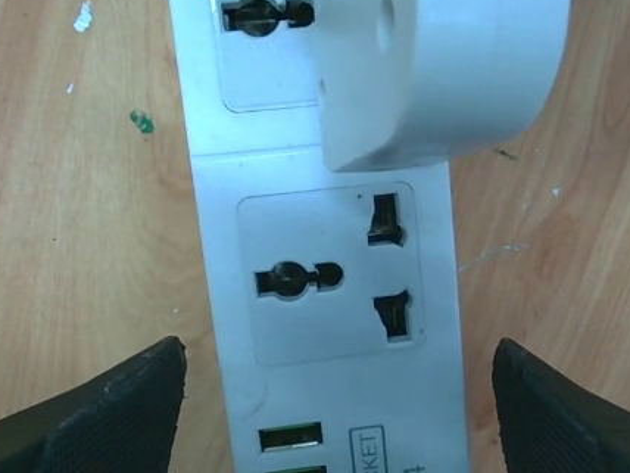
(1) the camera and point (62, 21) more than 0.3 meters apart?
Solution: no
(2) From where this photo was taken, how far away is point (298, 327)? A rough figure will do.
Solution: 13 centimeters
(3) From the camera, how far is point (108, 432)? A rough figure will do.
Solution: 11 centimeters
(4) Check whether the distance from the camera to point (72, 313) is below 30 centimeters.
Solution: yes
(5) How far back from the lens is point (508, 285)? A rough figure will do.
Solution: 16 centimeters
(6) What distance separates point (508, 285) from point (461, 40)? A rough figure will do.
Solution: 11 centimeters
